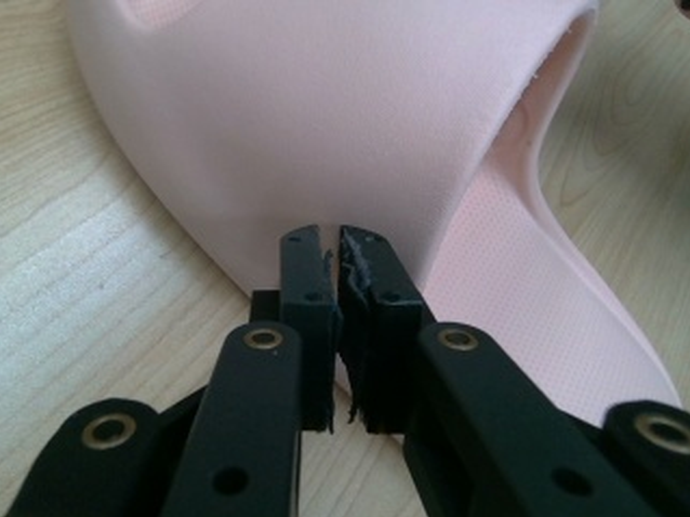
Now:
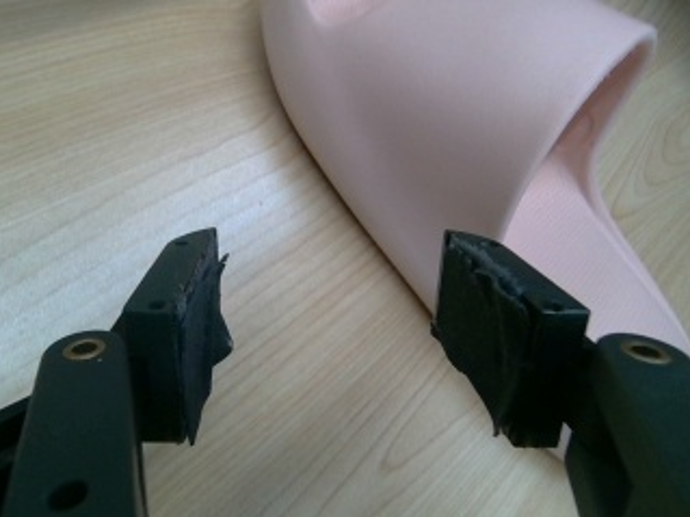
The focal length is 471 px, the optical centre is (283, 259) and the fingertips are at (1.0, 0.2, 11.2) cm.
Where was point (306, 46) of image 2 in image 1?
[121, 58]
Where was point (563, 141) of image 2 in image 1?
[493, 140]
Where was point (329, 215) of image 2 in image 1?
[201, 283]
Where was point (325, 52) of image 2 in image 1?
[146, 65]
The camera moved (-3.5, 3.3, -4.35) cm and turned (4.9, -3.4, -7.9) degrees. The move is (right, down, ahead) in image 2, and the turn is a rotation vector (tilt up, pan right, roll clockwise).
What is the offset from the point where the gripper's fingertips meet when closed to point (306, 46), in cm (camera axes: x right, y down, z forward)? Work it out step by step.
Match in image 1: (121, 58)
Lens distortion: small
With the camera's turn undone = (121, 58) rotated by (-4.9, 3.4, 7.9) degrees = (181, 90)
Disparity in x = 181 - 306 = -125 px
Pixels from centre = 181 - 283 = -102 px
Depth = (focal length * move right - pixels from centre * move ahead) / disparity = (471 * (-3.5) - (-102) * (-4.35)) / (-125) = (-1648.5 - 443.7) / (-125) = -2092.2 / (-125) = 16.7 cm
Right of the camera = (x - centre x) * depth / focal length = (306 - 283) * 16.7 / 471 = 0.8 cm
Down from the camera = (y - centre y) * depth / focal length = (46 - 259) * 16.7 / 471 = -7.6 cm
From the fingertips = (right, down, depth) - fingertips = (0.8, -7.6, 16.7) - (1.0, 0.2, 11.2) = (-0.2, -7.8, 5.5) cm
Between the fingers? no
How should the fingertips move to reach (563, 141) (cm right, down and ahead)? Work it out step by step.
Match in image 1: (493, 140)
Lens distortion: small
With the camera's turn undone = (493, 140) rotated by (-4.9, 3.4, 7.9) degrees = (536, 211)
Disparity in y = 211 - 141 = 70 px
Pixels from centre = 211 - 259 = -48 px
Depth = (focal length * move down - pixels from centre * move ahead) / disparity = (471 * 3.3 - (-48) * (-4.35)) / 70 = (1554.3 - 208.8) / 70 = 1345.5 / 70 = 19.2 cm
Right of the camera = (x - centre x) * depth / focal length = (563 - 283) * 19.2 / 471 = 11.4 cm
Down from the camera = (y - centre y) * depth / focal length = (141 - 259) * 19.2 / 471 = -4.8 cm
From the fingertips = (right, down, depth) - fingertips = (11.4, -4.8, 19.2) - (1.0, 0.2, 11.2) = (10.4, -5.0, 8.0) cm
Between the fingers? no
